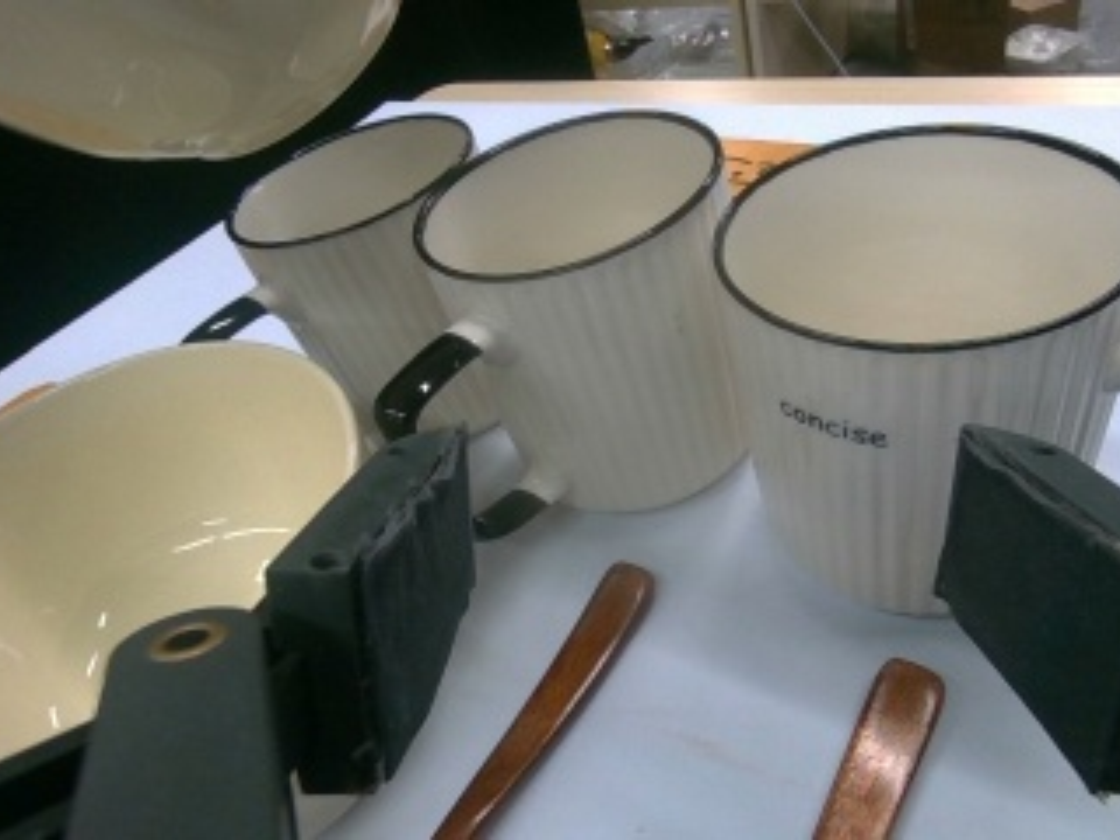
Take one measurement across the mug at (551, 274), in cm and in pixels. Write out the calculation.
Physical span: about 11.7 cm
Edge pixels: (543, 127), (564, 501)
Span in pixels = sqrt((564 - 543)^2 + (501 - 127)^2) = 375 px
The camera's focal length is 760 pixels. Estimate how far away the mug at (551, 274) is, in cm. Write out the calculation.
Distance = focal length * physical span / span in pixels = 760 * 11.7 / 375 = 23.7 cm
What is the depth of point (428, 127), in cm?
27.9
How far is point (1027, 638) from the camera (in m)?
0.081
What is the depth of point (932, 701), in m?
0.178
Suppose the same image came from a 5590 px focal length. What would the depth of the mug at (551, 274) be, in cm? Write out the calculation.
Distance = focal length * physical span / span in pixels = 5590 * 11.7 / 375 = 174.4 cm
